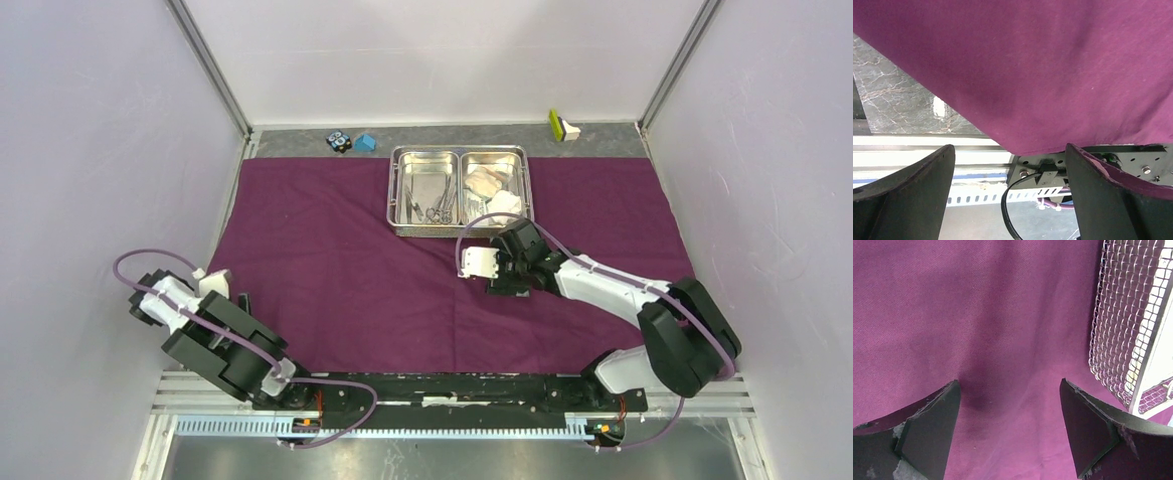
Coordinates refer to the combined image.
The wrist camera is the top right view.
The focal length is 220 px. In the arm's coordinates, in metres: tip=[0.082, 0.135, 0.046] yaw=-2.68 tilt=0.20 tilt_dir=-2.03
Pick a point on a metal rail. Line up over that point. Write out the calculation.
Metal rail: pixel (896, 142)
Where the gripper would land: (1002, 117)
Error right in the image ≈ -0.090 m
Error up in the image ≈ -0.022 m
Image right, in the arm's axes = (cos(yaw), sin(yaw)) = (cos(-2.68), sin(-2.68)) = (-0.895, -0.445)
Image up, in the arm's axes = (-sin(yaw), cos(yaw)) = (0.445, -0.895)
Move = error right * image right + error up * image up = -0.090 * (-0.895, -0.445) + (-0.022) * (0.445, -0.895) = (0.071, 0.060) m
Goal = tip + move = (0.082, 0.135) + (0.071, 0.060) = (0.153, 0.195) m
Length of the move = sqrt(0.071^2 + 0.060^2) = 0.093 m
Lined up to begin with (within 0.02 m)? 0.093 >= 0.02, so no
